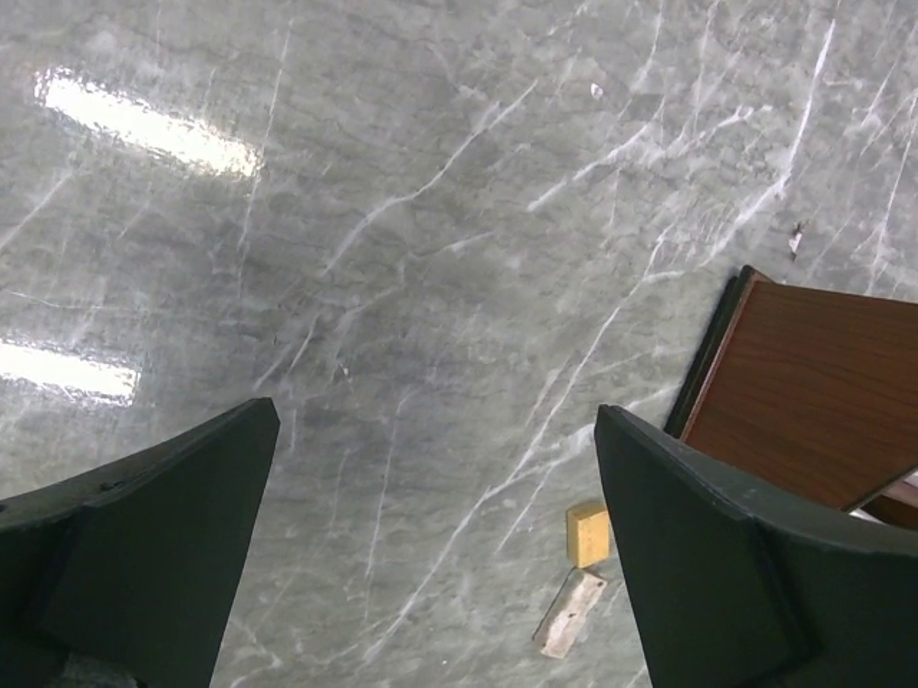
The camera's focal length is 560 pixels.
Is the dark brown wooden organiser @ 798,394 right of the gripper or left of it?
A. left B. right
B

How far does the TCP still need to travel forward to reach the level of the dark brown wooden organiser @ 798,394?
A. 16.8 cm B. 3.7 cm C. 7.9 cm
C

